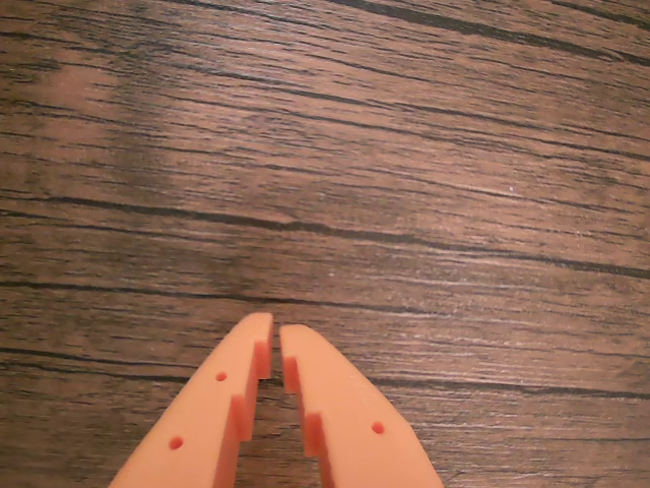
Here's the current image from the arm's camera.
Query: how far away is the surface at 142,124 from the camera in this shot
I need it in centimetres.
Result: Approx. 8.9 cm
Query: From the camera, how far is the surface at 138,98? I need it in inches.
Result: Approx. 3.5 in
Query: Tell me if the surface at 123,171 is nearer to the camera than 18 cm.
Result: Yes
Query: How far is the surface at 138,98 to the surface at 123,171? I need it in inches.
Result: Approx. 0.5 in
